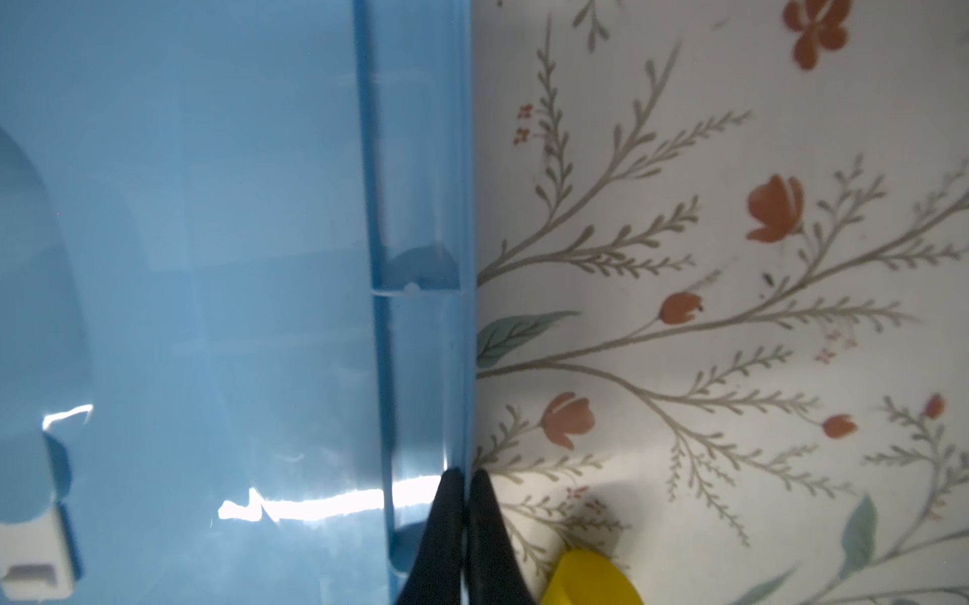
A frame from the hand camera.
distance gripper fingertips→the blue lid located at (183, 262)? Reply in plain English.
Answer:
Measured at the fingertips, my distance to the blue lid located at (183, 262) is 0.091 metres.
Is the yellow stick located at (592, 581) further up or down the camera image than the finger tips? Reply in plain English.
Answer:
The yellow stick located at (592, 581) is further down in the camera image.
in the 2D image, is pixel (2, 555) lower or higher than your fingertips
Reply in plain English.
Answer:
In the 2D image, pixel (2, 555) appears lower than the fingertips.
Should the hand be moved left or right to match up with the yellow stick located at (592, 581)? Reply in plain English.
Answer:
Relative to my fingers, the yellow stick located at (592, 581) is on my right.
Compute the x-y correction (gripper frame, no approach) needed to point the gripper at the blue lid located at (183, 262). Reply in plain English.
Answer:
The sideways and vertical offset from the gripper's axis to the blue lid located at (183, 262) is 0.069 metres left and 0.056 metres up.
